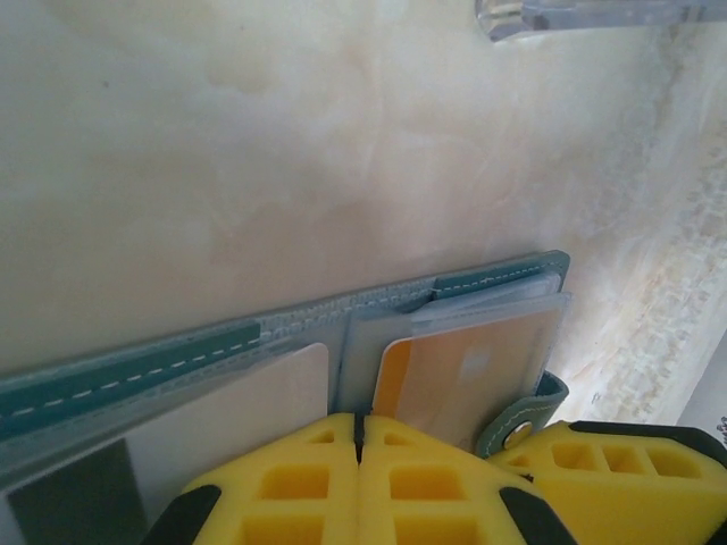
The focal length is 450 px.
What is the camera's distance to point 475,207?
0.337 ft

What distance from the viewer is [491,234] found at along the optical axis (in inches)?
4.40

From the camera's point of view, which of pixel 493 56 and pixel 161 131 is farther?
pixel 493 56

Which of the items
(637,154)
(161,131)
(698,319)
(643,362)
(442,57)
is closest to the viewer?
(161,131)

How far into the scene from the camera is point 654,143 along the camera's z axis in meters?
0.159

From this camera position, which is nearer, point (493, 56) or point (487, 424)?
point (493, 56)

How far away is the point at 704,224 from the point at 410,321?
259 millimetres

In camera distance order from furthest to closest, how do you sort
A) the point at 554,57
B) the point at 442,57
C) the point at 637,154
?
the point at 637,154 → the point at 554,57 → the point at 442,57

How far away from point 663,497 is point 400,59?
0.374ft

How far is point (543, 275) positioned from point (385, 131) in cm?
7.6

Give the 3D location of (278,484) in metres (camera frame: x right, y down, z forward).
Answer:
(-0.012, 0.033, 0.071)

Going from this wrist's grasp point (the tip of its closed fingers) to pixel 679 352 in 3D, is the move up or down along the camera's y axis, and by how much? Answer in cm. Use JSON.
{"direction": "down", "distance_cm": 3.1}

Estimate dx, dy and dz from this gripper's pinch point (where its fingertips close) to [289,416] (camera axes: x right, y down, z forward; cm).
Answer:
(-1.3, -1.0, -1.6)

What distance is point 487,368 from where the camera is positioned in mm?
104

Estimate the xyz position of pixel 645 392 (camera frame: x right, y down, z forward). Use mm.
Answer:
(225, 90, 343)

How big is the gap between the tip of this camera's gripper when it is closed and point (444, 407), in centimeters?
2.1

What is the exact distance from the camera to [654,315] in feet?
0.862

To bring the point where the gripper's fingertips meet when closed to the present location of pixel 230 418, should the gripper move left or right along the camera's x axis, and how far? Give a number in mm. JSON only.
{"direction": "left", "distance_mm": 20}

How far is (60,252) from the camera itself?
52 millimetres

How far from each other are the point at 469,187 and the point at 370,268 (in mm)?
30

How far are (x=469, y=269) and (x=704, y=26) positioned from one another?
12.6 centimetres

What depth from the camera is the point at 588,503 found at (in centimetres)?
10.8

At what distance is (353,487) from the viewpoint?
0.064 metres

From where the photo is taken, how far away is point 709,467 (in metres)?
0.110

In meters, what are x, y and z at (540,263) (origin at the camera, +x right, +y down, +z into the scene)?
(0.054, -0.004, 0.131)

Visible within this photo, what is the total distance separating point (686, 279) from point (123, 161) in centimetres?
33.1

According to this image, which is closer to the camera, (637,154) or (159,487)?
(159,487)
